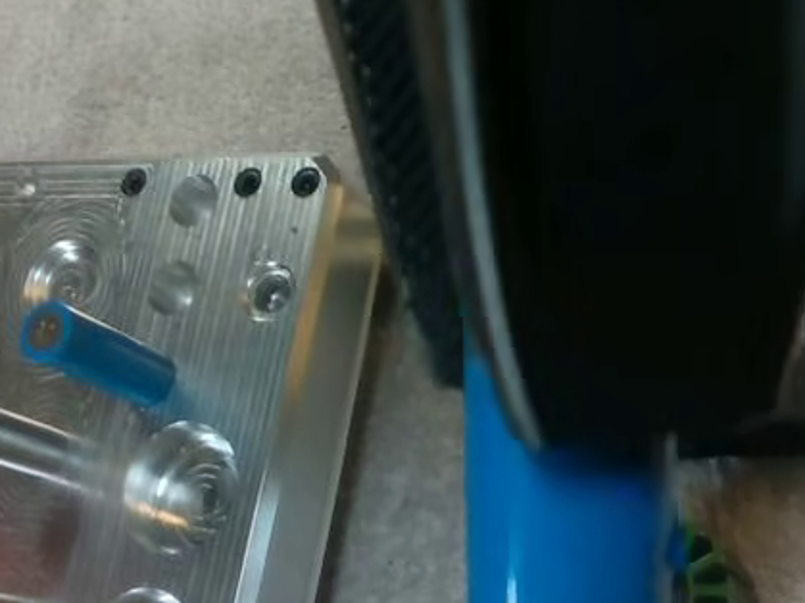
Operator: To centre the blue cylinder near x=60, y=337 in the frame, would a left or right pan of the camera help?
A. left
B. right
Robot: A
Operator: Want the blue cylinder near x=60, y=337 closer to the image centre? Push it from which side, right or left?
A. left
B. right
Robot: A
